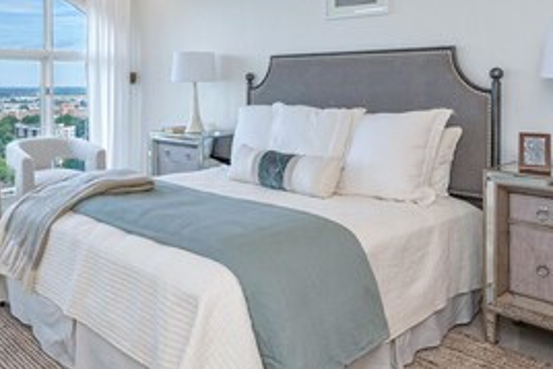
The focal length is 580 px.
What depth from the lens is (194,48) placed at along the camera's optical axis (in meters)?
5.08

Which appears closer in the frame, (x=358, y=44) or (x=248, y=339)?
(x=248, y=339)

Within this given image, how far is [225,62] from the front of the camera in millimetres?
4827

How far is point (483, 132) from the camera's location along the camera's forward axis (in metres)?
3.33

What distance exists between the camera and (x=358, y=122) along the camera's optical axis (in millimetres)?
3515

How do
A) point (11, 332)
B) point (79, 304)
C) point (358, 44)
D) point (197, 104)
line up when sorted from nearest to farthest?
point (79, 304) → point (11, 332) → point (358, 44) → point (197, 104)

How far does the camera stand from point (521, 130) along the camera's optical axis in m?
3.26

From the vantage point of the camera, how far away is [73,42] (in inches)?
213

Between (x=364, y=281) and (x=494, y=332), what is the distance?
1.00m

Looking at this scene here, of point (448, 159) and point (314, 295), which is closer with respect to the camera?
point (314, 295)

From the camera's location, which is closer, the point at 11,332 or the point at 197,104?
the point at 11,332

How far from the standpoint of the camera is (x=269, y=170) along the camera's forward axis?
3.37 metres

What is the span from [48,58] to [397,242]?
156 inches

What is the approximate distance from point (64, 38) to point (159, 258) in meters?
3.91

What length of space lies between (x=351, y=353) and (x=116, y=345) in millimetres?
890

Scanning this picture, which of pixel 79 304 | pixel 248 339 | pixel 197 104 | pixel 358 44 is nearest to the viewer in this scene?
pixel 248 339

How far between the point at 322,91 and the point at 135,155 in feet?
8.51

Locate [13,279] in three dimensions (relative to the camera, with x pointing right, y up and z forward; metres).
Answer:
(-1.33, -0.46, 2.91)

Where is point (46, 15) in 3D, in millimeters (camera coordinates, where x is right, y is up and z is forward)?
(-2195, 1607, 5143)

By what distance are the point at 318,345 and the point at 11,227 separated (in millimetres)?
1754

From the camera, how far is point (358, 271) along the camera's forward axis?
2453 mm

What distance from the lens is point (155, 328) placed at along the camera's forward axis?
2.08 m

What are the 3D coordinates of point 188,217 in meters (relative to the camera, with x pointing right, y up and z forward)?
(-0.39, -0.13, 2.52)
